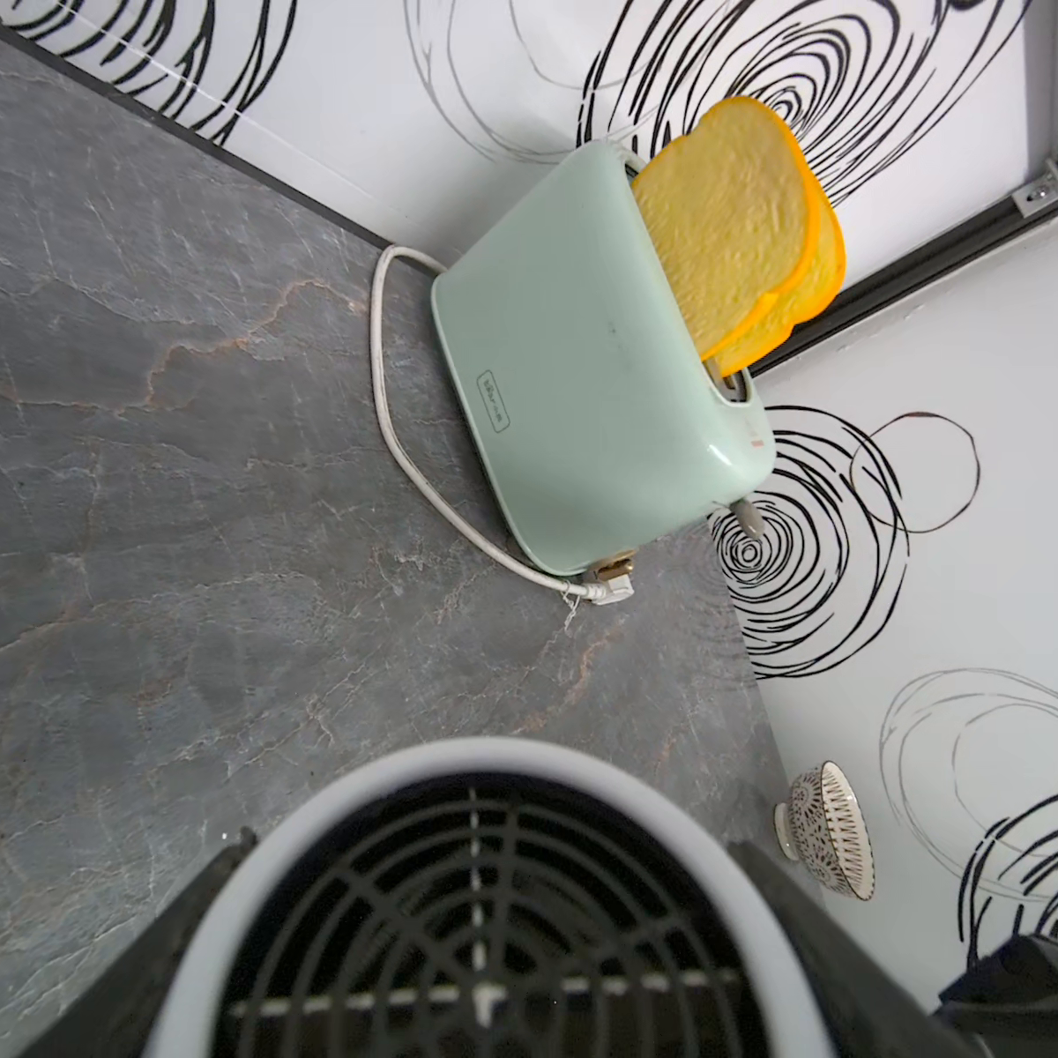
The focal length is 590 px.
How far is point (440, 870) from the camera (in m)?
0.07
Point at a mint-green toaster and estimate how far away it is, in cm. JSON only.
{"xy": [622, 446], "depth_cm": 35.1}
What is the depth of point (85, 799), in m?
0.20
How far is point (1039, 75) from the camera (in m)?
0.46
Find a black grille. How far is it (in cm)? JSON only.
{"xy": [486, 920], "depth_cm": 7.2}
